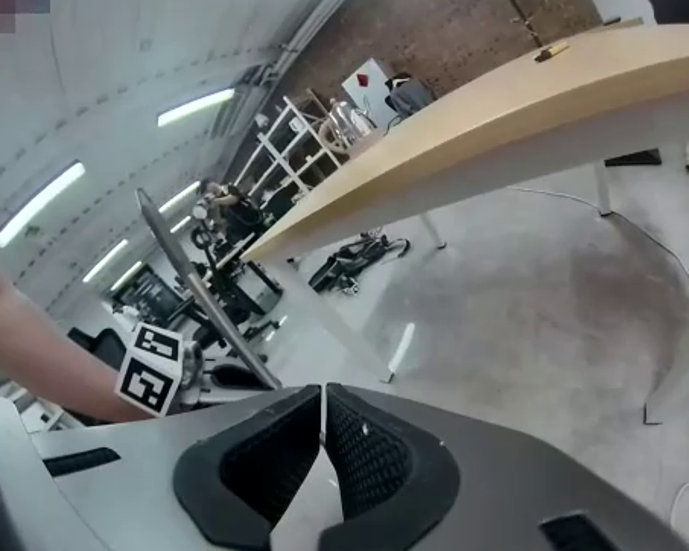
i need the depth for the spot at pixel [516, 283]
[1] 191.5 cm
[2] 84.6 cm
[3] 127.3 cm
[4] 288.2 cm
2

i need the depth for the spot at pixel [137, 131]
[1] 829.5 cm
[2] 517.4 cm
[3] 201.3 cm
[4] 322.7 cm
3

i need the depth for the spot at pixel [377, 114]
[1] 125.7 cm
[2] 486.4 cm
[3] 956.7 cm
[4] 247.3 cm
4

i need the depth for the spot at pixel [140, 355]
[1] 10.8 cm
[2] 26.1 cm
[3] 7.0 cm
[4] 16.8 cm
4

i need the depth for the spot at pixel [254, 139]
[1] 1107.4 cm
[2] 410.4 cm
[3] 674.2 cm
2

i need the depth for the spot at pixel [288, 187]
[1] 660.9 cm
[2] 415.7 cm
2

